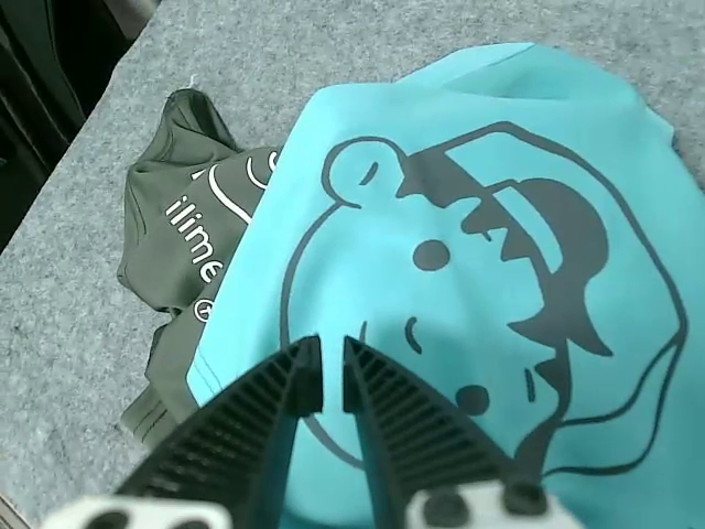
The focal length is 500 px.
Between the surface at column 412, row 481 and the surface at column 101, row 409, which is nearer the lens? Answer: The surface at column 412, row 481
Estimate how far the surface at column 188, row 198 lies from the surface at column 649, row 471 in the physical scene. Answer: 23.4 centimeters
At what distance from the camera does the surface at column 205, row 216 appear? Answer: 26.8 centimeters
I'd like the distance from the camera to the surface at column 220, row 368. Answer: 21.2 centimeters
